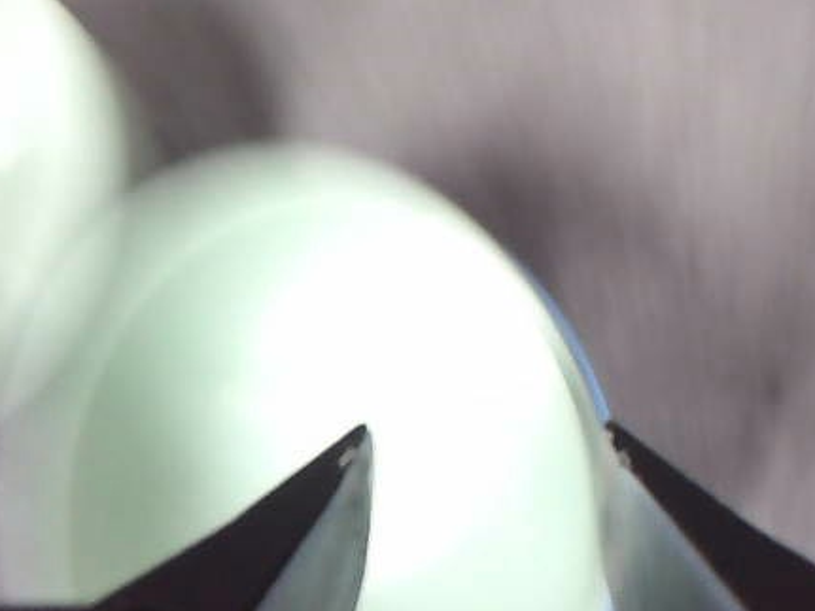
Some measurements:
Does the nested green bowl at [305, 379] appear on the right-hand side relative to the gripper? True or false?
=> False
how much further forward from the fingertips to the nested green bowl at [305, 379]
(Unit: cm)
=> 9.0 centimetres
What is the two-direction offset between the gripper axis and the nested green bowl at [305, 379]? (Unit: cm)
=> 4.9 centimetres left, then 3.5 centimetres down
